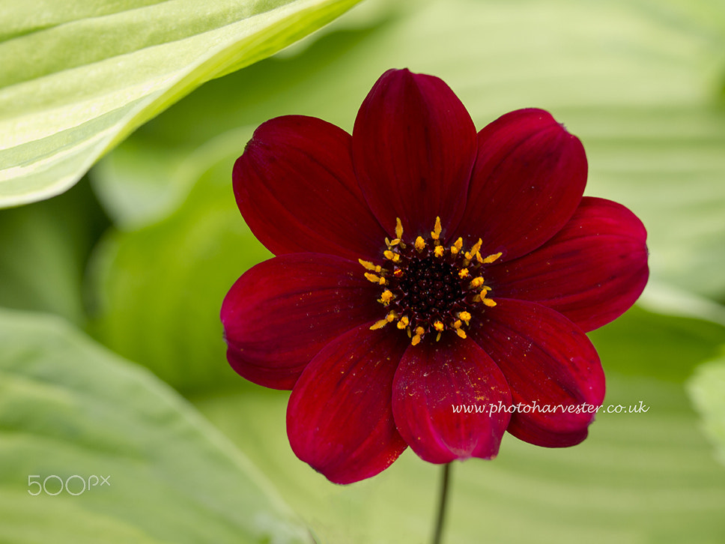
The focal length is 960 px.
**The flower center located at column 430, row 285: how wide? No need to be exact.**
My estimate is 2 cm.

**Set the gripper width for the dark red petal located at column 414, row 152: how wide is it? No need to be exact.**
It's about 2 cm across.

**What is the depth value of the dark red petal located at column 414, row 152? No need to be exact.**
Roughly 16 cm.

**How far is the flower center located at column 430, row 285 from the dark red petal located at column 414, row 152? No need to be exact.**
roughly 3 cm

